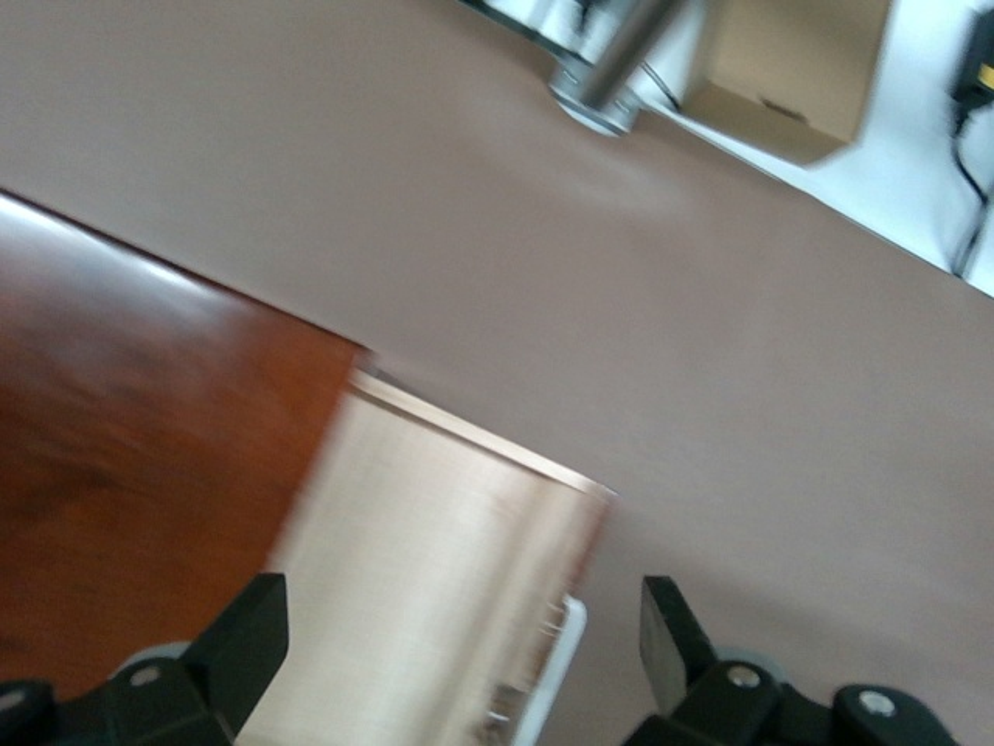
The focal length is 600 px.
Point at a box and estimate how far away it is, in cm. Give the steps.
Pixel: (781, 73)
Endpoints: (697, 48), (870, 88)
Span in pixels = √((870 − 697)² + (88 − 48)²) = 178 px
Real span ≈ 17.0 cm
Distance = focal length × real span / span in pixels = 600 × 17.0 / 178 = 57.3 cm
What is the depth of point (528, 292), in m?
0.57
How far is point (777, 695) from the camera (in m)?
0.10
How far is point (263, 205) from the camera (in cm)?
52.2
